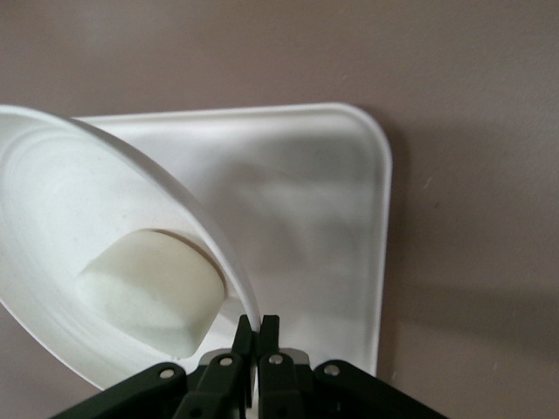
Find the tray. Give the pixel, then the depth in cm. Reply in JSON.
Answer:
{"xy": [323, 218], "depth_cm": 20.7}

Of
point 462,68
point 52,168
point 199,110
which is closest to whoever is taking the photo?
point 462,68

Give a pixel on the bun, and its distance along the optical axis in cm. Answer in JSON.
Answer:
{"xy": [148, 280], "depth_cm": 15.5}

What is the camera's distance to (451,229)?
6.97 inches

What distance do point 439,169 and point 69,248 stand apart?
0.758 ft

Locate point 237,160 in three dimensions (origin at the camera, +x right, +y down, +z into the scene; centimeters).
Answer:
(-3.0, -3.5, 23.1)

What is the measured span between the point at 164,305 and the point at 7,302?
0.483 ft

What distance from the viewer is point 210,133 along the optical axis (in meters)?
0.239

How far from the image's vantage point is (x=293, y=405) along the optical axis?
8.7cm

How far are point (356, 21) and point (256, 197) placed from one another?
0.120 metres

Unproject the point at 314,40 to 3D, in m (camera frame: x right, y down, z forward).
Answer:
(0.019, -0.099, 0.196)

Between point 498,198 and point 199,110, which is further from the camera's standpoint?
point 199,110

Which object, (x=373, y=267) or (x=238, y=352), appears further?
(x=373, y=267)

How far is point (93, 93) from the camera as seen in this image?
0.296 metres

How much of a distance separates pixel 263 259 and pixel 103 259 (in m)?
0.102

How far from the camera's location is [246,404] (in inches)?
5.01

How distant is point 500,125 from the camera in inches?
6.28

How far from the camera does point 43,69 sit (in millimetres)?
327

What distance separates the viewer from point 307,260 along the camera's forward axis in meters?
0.217
